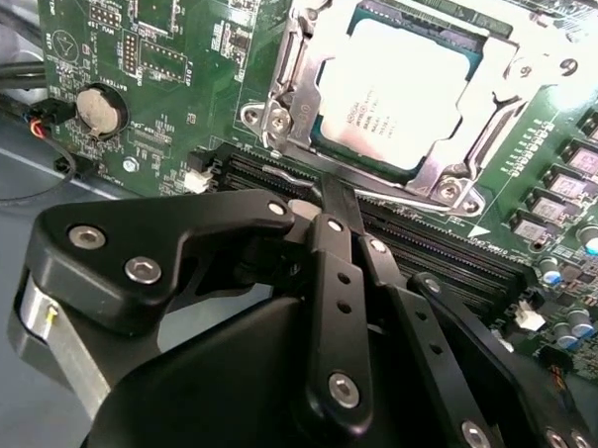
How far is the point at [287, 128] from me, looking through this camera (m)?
0.151 metres.

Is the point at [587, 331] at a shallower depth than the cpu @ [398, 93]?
No.

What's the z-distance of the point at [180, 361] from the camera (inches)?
2.6 inches.

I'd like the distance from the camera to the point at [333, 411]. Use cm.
6.0 centimetres.

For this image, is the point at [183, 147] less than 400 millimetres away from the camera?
Yes.

